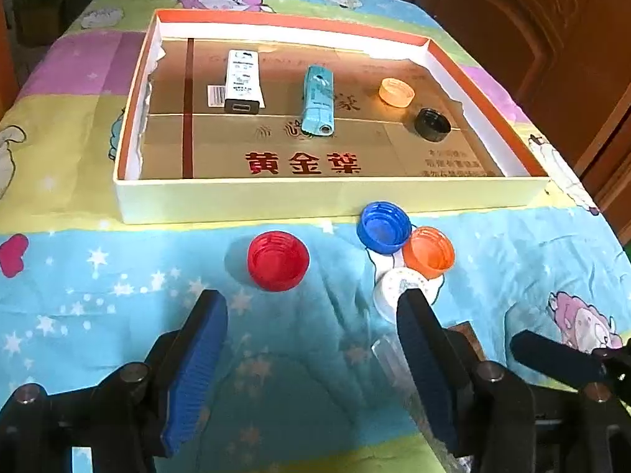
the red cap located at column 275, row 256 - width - 1.2 in
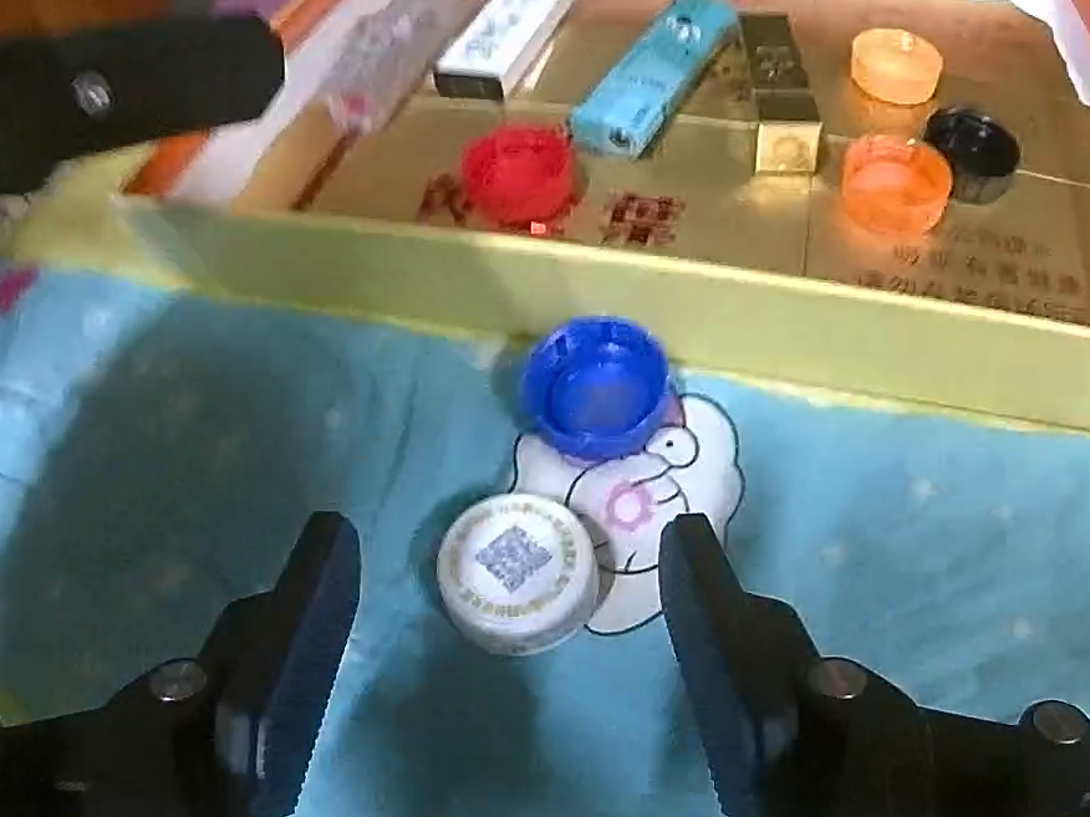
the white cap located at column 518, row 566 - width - 1.1 in
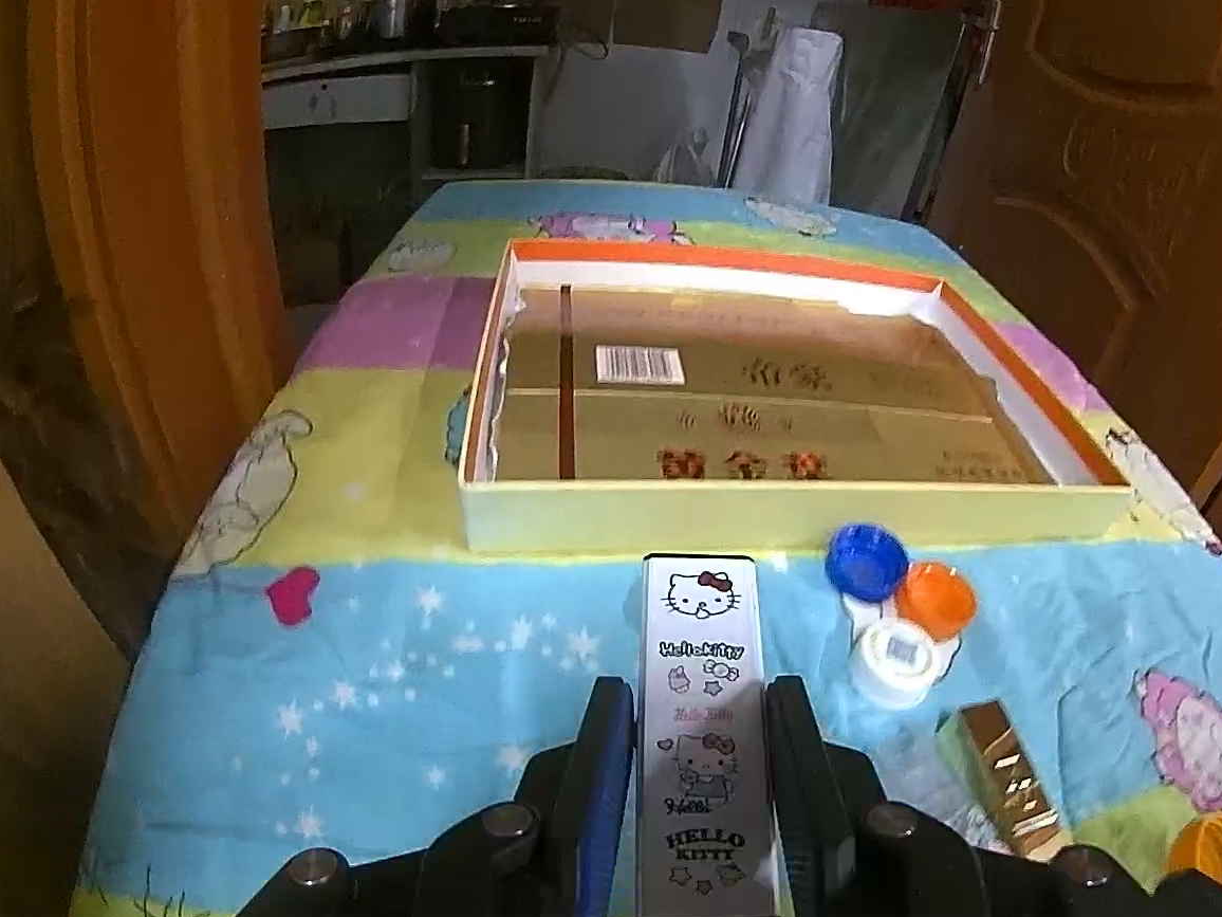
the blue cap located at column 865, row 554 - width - 1.2 in
